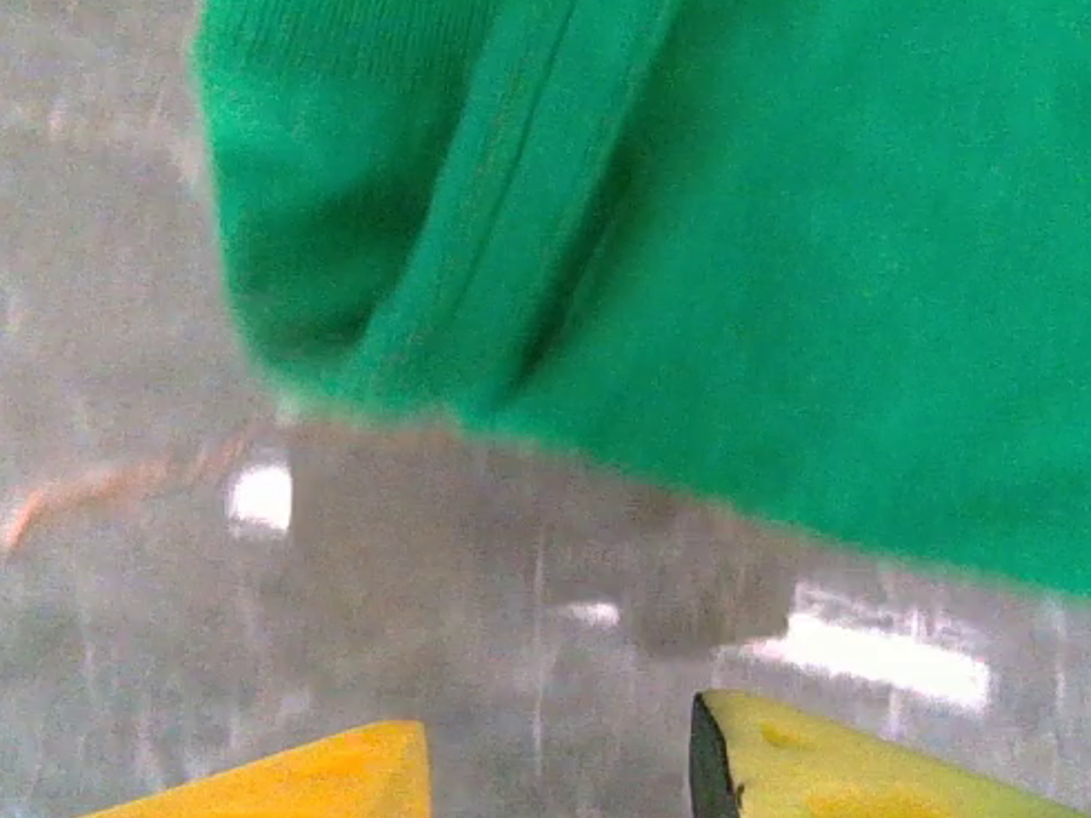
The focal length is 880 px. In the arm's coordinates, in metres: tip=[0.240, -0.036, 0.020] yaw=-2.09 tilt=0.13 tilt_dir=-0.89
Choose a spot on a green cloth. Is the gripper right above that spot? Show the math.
Green cloth: pixel (832, 207)
Where the gripper would land: (553, 673)
Gap right in the picture ≈ 0.028 m
Gap up in the picture ≈ 0.054 m
Picture right, in the arm's axes = (cos(yaw), sin(yaw)) = (cos(-2.09), sin(-2.09)) = (-0.496, -0.868)
Picture up, in the arm's axes = (-sin(yaw), cos(yaw)) = (0.868, -0.496)
Move = gap right · picture right + gap up · picture up = 0.028 · (-0.496, -0.868) + 0.054 · (0.868, -0.496) = (0.033, -0.051) m
Target = tip + move = (0.240, -0.036) + (0.033, -0.051) = (0.273, -0.087) m
Distance to move = √(0.033² + (-0.051)²) = 0.061 m
Lined up (within 0.02 m)? 0.061 ≥ 0.02, so no
